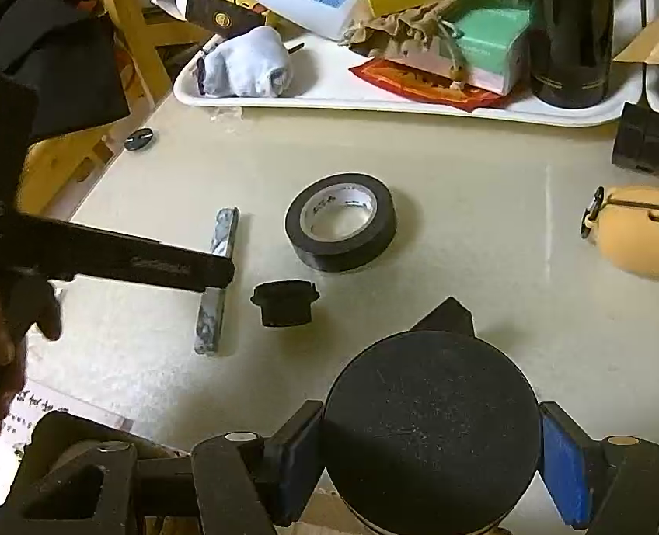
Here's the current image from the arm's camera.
What is the true 3D distance from the spot at pixel (170,122) to the spot at pixel (179,439)? 326 millimetres
What is the true 3D distance from the spot at pixel (441,185) to the spot at pixel (262,128)? 177 millimetres
What is the true 3D distance from the spot at pixel (96,85) to the spot at pixel (416,165)? 495 millimetres
